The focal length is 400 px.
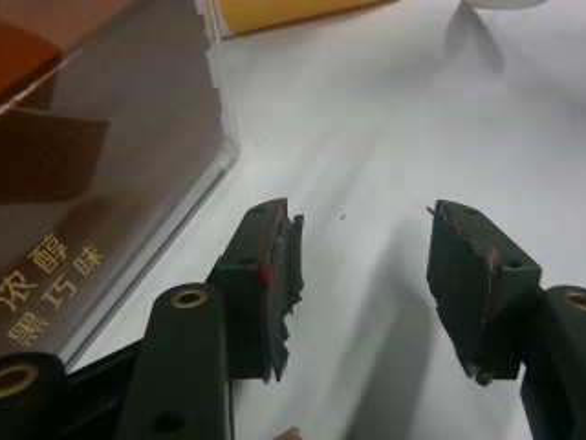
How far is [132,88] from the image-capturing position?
90mm

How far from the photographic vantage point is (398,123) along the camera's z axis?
0.495ft

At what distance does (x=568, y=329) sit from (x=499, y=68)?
0.488 ft

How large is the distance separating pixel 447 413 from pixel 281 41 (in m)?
0.16

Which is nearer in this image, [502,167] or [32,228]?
[32,228]

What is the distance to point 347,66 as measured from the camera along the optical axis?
0.17 metres

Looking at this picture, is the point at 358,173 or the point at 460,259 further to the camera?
the point at 358,173

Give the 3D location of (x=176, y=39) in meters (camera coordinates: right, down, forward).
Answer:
(-0.028, -0.043, 0.097)

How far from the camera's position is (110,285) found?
107 millimetres

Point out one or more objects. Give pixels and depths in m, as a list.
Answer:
- brown box (48, 184): 0.079 m

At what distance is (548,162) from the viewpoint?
14.0 centimetres

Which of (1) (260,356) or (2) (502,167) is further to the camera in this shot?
(2) (502,167)

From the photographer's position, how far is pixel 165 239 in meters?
0.12

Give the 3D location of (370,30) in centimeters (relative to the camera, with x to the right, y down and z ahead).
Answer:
(3.7, -8.9, 18.4)

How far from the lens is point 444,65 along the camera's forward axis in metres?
0.17

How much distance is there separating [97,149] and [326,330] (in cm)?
7.1

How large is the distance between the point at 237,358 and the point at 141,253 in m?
0.05

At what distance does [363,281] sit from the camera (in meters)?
0.12
